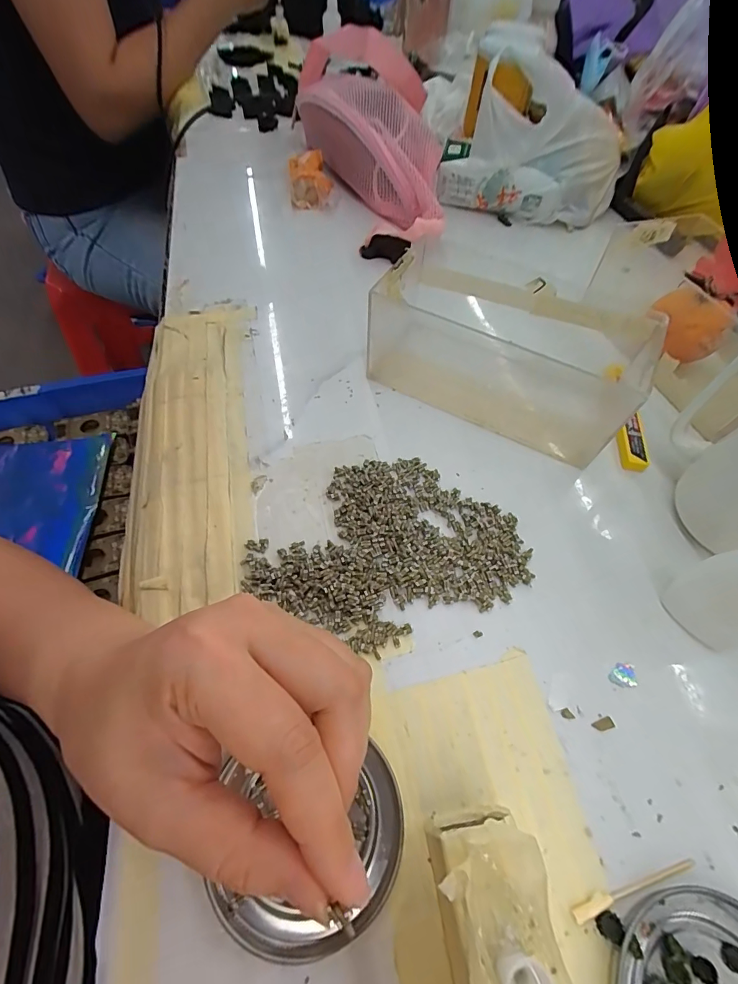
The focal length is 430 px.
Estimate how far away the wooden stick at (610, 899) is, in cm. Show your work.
Edge pixels: (574, 919), (689, 859)
True span ~ 5.3 cm
Span in the image = sqrt((689 - 574)**2 + (919 - 859)**2) = 130 px
Distance = focal length * true span / span in the image = 430 * 5.3 / 130 = 17.5 cm
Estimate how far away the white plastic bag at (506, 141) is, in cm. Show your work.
Edge pixels: (536, 45), (494, 213)
True span ~ 18.1 cm
Span in the image = sqrt((536 - 494)**2 + (213 - 45)**2) = 173 px
Distance = focal length * true span / span in the image = 430 * 18.1 / 173 = 45.0 cm
